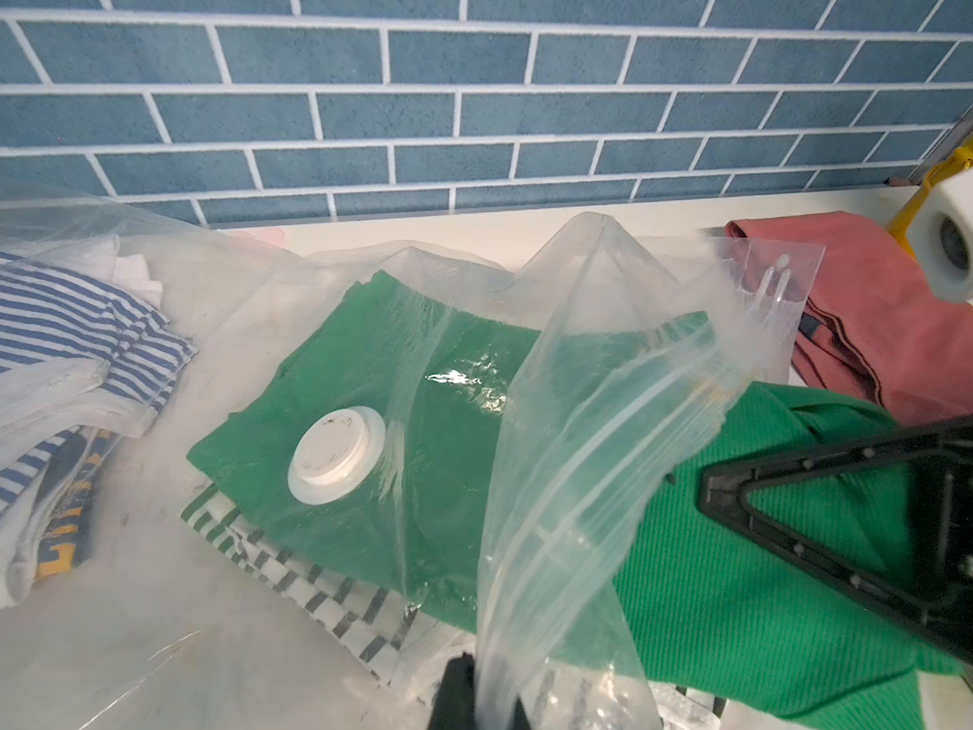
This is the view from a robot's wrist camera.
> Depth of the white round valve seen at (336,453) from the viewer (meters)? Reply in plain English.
The white round valve seen at (336,453) lies at roughly 0.22 meters from the camera.
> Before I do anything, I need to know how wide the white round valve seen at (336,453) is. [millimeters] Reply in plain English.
The real-world width of the white round valve seen at (336,453) is close to 40 millimeters.
